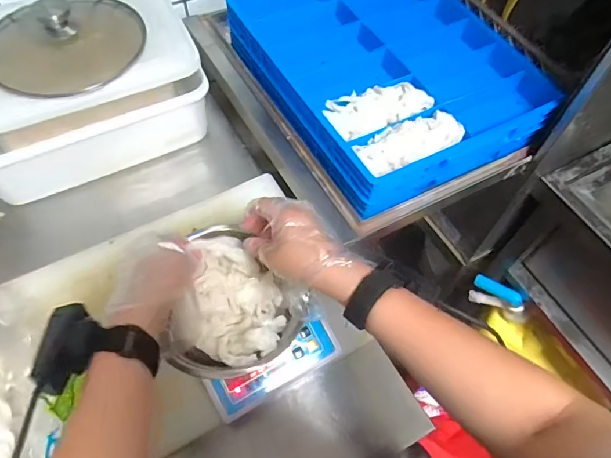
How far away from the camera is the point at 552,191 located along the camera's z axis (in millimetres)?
763

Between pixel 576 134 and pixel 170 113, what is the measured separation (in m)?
0.67

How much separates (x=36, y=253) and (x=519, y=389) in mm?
730

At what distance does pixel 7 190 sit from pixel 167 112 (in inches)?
10.54

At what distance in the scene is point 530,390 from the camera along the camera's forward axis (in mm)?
339

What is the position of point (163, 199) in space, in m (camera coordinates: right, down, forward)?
(-0.256, -0.053, 0.825)

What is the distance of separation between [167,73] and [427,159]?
40.0 centimetres

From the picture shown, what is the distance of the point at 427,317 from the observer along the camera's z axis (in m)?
0.39

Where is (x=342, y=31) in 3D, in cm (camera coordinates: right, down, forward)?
(6.4, -33.9, 79.9)

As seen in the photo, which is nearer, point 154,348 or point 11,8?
point 154,348

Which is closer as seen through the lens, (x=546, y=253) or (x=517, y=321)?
(x=546, y=253)

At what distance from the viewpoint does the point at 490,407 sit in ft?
1.14

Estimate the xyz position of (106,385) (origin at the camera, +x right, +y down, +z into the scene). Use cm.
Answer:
(-14.9, 11.7, 33.7)

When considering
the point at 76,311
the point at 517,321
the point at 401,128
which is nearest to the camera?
the point at 76,311

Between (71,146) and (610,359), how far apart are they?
101.1 cm

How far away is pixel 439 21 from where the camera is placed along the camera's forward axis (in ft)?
2.69

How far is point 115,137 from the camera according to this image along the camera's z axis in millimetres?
745

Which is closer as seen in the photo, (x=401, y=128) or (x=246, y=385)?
(x=246, y=385)

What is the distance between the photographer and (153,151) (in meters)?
0.78

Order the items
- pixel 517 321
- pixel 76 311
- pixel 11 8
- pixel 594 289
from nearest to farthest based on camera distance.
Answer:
pixel 76 311, pixel 11 8, pixel 594 289, pixel 517 321

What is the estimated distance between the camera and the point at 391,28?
86.1 centimetres

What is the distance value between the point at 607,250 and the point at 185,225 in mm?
646

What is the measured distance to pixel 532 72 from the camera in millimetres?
723
